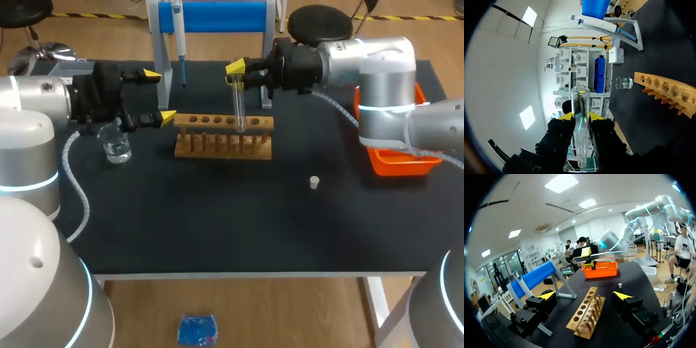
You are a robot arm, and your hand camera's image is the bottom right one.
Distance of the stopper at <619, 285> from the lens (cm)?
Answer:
42 cm from the camera.
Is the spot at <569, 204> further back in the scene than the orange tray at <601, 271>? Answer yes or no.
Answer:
yes
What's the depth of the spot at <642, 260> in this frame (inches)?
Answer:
Around 80 in.
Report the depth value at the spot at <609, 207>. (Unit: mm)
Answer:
The spot at <609, 207> sits about 3081 mm away.
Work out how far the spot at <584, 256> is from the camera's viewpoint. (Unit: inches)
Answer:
It's about 9 in away.
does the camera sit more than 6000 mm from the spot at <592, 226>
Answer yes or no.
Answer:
no
